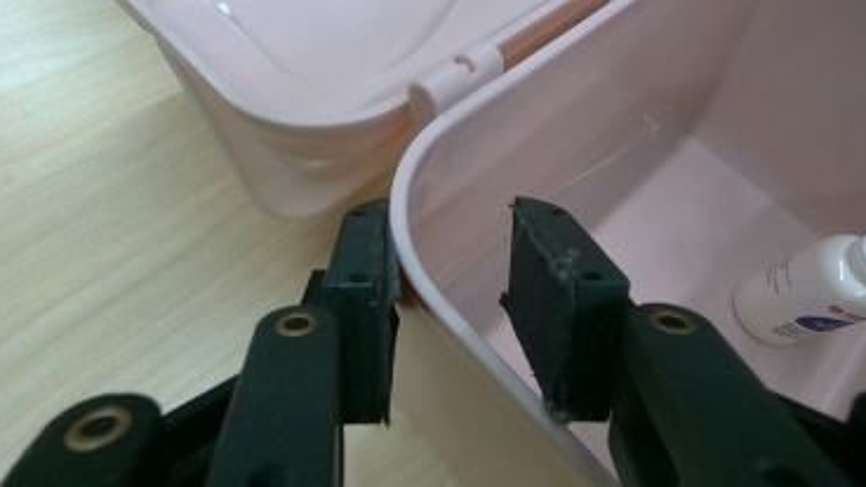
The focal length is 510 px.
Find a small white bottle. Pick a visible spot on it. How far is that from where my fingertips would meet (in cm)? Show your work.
Where the fingertips would meet: pixel (455, 238), depth: about 11.4 cm
Small white bottle: pixel (820, 281), depth: about 18.3 cm
Forward = object depth - fingertip depth = 18.3 - 11.4 = 6.9 cm
Right of the fingertips: about 13.8 cm
Down from the fingertips: about 2.0 cm
Total distance = sqrt(forward^2 + right^2 + down^2) = sqrt(6.9^2 + 13.8^2 + 2.0^2) = 15.6 cm
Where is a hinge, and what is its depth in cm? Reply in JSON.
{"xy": [457, 71], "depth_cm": 8.4}
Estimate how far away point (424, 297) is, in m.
0.071
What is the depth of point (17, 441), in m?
0.172
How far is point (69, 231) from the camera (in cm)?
20.8
